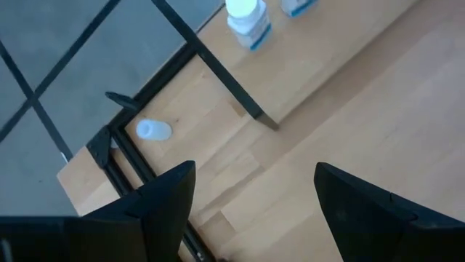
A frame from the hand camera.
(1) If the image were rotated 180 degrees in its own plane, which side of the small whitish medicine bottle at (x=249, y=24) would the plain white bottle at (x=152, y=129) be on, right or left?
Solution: right
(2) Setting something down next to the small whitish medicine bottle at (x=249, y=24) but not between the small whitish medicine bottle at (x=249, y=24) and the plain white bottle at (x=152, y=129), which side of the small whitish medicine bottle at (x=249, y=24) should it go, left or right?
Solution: right
